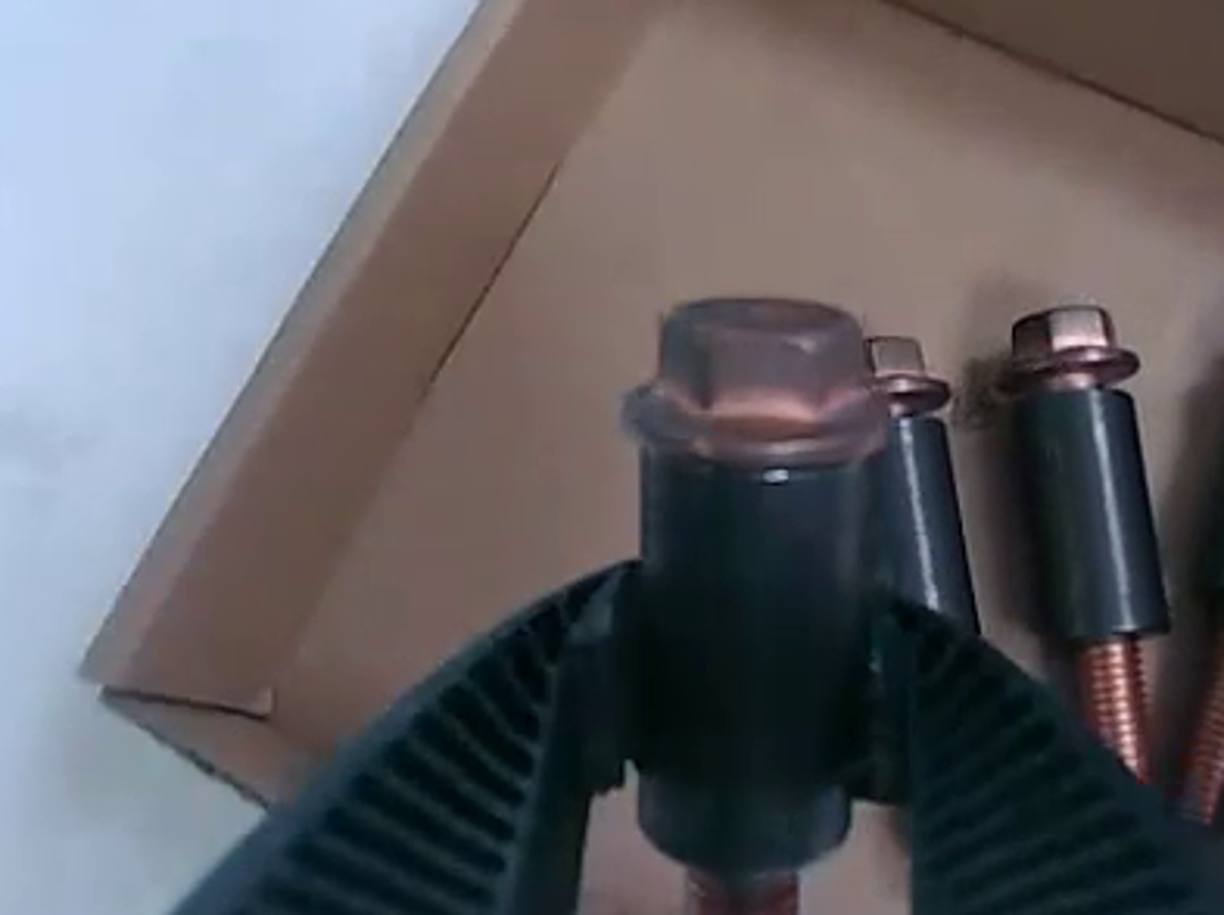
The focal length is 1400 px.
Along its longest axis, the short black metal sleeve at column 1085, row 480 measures 38 millimetres.
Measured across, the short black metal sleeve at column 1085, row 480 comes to 18 millimetres.
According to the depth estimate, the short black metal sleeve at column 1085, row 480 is 213 millimetres from the camera.
